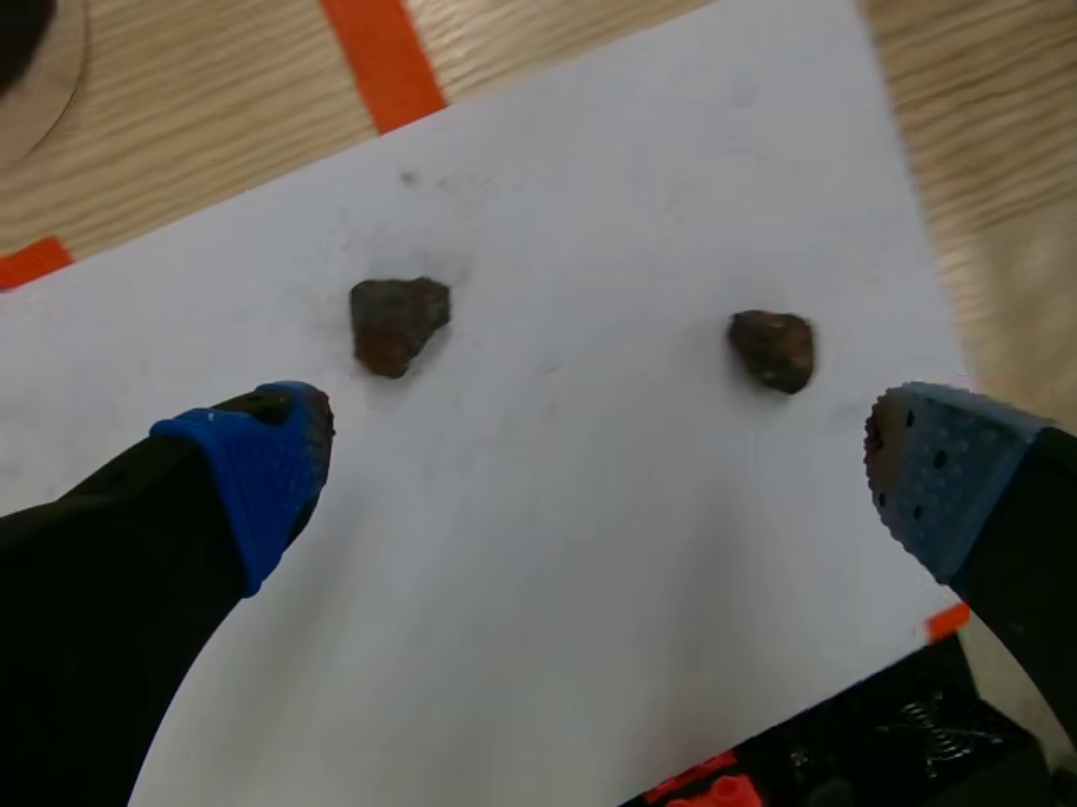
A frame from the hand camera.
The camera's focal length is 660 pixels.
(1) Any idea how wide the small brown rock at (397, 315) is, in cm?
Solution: 2.2 cm
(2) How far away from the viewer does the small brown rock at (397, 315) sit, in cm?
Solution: 16.0 cm
